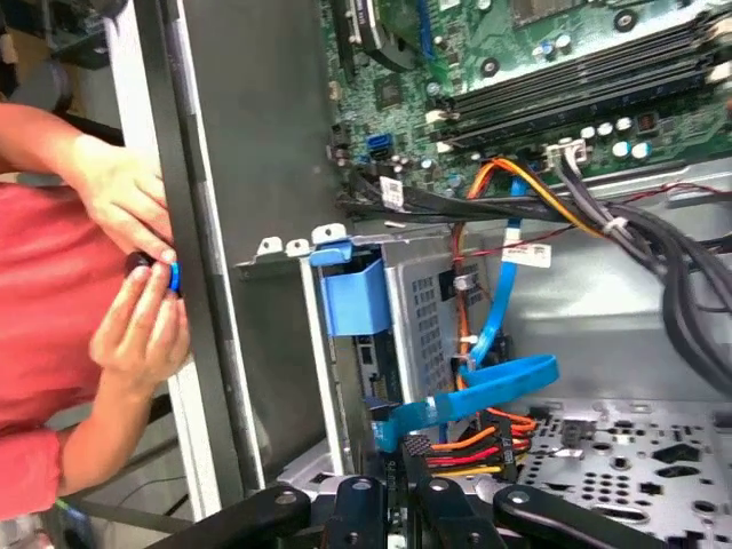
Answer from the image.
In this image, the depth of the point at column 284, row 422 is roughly 25.5 centimeters.
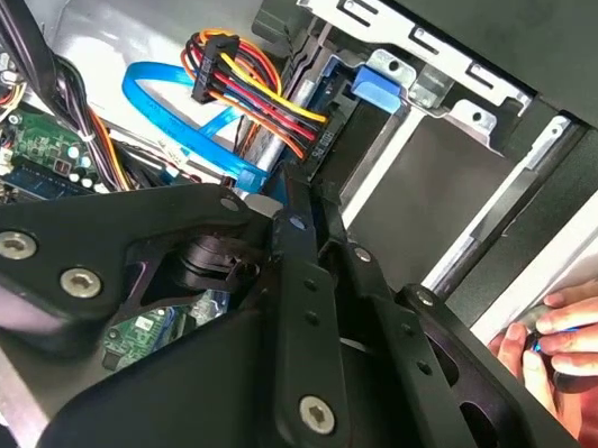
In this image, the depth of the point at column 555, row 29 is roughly 13.6 centimeters.
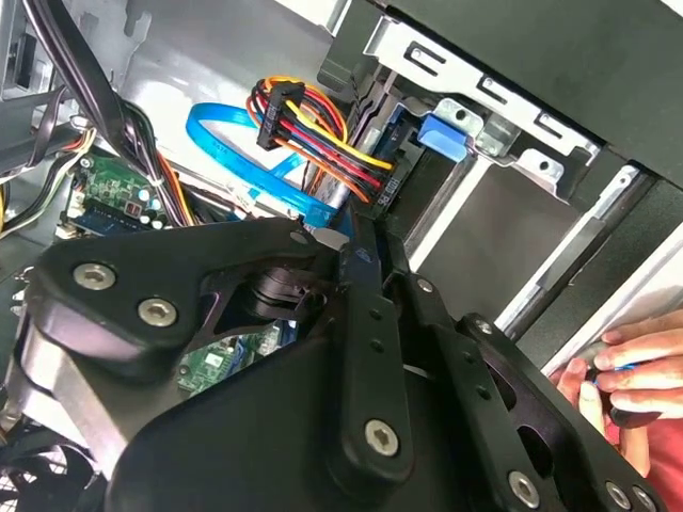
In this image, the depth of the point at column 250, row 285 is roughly 10.8 centimeters.
